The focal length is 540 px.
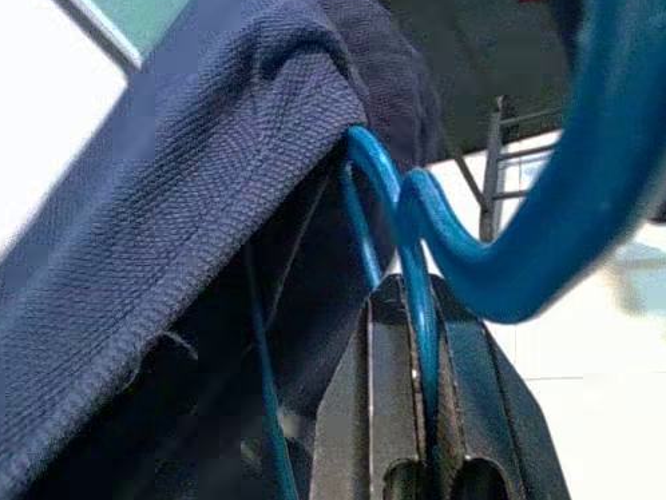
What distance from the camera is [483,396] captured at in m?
0.073

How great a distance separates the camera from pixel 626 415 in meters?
0.770

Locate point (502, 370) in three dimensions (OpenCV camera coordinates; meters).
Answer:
(0.024, 0.017, 0.077)

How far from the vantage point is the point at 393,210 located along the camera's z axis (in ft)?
0.277

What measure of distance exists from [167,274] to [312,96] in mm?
42

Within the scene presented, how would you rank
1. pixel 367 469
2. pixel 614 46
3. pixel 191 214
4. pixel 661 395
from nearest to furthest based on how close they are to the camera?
1. pixel 614 46
2. pixel 367 469
3. pixel 191 214
4. pixel 661 395

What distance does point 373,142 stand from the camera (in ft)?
0.298

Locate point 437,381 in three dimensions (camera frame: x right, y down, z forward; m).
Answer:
(0.015, 0.018, 0.076)

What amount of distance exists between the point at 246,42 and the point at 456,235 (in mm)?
67

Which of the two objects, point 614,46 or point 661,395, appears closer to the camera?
point 614,46

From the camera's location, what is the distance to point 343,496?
0.064m

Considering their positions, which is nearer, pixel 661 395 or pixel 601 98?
pixel 601 98

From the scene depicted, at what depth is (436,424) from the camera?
0.074 m

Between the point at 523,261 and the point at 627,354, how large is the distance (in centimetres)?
88.5

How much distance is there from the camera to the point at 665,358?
77.7 centimetres

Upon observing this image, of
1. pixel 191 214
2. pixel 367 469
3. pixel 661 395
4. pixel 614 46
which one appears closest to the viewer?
pixel 614 46

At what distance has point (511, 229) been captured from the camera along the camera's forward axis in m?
0.062

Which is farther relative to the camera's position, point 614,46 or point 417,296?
point 417,296

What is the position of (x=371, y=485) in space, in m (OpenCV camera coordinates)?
(0.004, 0.027, 0.064)

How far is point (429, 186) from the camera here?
0.075 m

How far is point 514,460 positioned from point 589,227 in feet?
0.100
